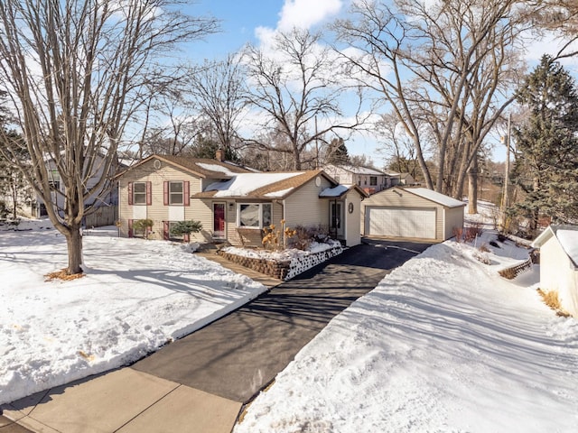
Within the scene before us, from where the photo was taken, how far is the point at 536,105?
73.5 feet

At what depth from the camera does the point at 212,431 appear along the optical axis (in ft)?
14.2

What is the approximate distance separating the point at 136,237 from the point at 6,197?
14.7 m

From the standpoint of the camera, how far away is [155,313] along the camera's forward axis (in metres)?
7.83

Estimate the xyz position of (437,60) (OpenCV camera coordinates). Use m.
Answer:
(11.50, -12.05, 28.09)

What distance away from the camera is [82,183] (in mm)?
9805

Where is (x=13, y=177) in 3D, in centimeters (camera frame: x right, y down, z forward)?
(-1759, -251, 2322)

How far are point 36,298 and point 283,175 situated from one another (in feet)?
38.1

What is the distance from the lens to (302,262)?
1305 cm

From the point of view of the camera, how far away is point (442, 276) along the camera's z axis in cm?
1305

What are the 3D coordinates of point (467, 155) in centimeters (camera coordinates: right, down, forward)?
(1418, -485, 2886)

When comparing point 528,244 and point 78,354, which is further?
point 528,244

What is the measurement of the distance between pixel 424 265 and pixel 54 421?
1246 cm

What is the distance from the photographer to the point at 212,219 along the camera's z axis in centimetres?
1691

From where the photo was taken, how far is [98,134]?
10180mm

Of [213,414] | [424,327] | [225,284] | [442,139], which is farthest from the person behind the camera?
[442,139]

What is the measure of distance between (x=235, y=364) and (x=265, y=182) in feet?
37.4

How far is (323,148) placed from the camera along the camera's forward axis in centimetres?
4078

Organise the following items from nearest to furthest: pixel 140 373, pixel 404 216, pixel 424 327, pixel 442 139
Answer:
pixel 140 373, pixel 424 327, pixel 404 216, pixel 442 139

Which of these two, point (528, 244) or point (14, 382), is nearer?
point (14, 382)

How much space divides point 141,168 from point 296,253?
32.5 ft

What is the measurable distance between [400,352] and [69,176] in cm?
945

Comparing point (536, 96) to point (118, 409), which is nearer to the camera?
point (118, 409)
